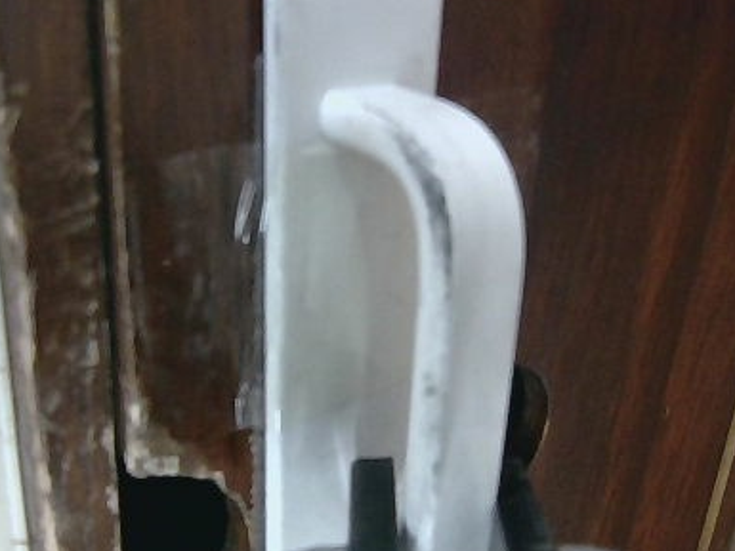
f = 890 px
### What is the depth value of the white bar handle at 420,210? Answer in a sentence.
The white bar handle at 420,210 has a depth from the camera of 11.1 cm.

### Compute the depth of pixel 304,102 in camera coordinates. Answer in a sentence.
The scene depth at pixel 304,102 is 12.4 cm.

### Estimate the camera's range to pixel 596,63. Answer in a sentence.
Looking through the camera, pixel 596,63 is about 16.7 cm away.

